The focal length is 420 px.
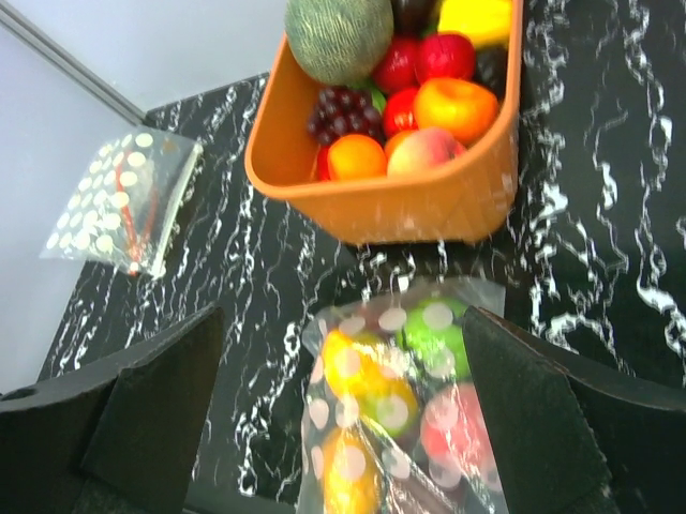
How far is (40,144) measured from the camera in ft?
2.657

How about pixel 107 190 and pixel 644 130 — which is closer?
pixel 644 130

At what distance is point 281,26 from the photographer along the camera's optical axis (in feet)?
2.352

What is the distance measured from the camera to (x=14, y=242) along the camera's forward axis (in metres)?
0.767

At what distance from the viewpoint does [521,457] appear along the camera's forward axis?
4.00 inches

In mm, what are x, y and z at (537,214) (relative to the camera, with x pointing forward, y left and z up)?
(456, -207, 51)

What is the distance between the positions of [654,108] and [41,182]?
0.994 meters

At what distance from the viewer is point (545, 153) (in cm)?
48.1

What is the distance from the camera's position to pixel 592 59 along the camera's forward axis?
0.503 meters

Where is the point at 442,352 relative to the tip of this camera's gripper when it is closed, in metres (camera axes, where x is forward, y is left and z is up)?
(0.201, -0.081, -0.057)

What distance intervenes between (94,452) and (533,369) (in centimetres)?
9.0

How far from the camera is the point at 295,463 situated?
18.39 inches

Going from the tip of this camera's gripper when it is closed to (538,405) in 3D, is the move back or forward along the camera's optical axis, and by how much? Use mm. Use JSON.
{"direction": "back", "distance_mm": 56}

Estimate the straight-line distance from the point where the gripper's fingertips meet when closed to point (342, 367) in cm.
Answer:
23.0

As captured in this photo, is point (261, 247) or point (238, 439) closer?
point (238, 439)

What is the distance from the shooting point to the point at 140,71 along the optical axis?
86.8 cm

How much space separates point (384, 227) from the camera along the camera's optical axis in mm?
444

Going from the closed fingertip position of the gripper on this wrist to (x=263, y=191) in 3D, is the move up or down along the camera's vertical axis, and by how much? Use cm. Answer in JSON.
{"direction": "up", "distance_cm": 8.9}

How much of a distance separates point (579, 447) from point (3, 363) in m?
0.953

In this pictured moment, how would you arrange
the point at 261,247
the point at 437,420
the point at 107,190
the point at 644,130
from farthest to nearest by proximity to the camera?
the point at 107,190 → the point at 261,247 → the point at 644,130 → the point at 437,420

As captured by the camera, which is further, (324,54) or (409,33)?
(409,33)

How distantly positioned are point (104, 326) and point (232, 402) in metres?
0.336

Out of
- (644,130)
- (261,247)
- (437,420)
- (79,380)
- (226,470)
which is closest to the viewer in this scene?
(79,380)

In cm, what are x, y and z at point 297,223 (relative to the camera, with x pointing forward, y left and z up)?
(61.2, 7.2, 5.6)

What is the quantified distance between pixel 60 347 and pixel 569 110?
0.891m

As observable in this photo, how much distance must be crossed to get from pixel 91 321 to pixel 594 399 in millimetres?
840

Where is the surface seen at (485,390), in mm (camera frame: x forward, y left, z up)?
(128, -42, -39)
